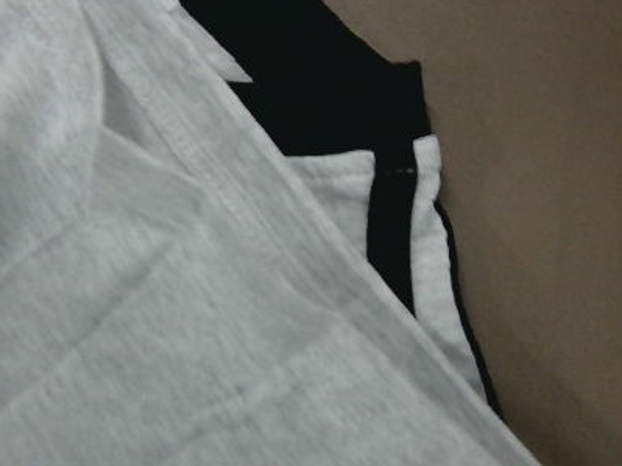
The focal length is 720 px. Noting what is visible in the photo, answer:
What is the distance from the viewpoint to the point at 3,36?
0.665 ft

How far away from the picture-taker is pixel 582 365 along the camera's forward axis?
182 millimetres

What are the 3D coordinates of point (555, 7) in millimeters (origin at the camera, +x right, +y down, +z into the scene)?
(67, -62, 193)

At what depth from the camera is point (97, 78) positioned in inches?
7.78

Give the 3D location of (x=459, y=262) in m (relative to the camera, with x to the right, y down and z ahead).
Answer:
(0.039, 0.008, 0.188)

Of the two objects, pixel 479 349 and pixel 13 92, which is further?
pixel 13 92

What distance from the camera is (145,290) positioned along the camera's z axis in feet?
0.624

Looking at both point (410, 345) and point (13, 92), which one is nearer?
point (410, 345)

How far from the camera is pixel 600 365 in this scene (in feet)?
0.596

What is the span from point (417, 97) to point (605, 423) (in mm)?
95

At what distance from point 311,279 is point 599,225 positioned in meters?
0.077

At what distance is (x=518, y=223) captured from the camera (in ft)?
0.615

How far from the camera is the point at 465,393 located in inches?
6.78

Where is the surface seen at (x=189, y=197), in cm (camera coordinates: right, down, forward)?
(-3.2, -1.0, 19.1)

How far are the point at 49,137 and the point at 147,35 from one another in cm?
3.9

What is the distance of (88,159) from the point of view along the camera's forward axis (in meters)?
0.196

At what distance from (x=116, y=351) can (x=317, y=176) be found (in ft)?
0.224

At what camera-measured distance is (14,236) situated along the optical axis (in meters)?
0.196

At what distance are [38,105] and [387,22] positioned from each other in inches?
3.88

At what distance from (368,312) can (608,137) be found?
7.9 cm
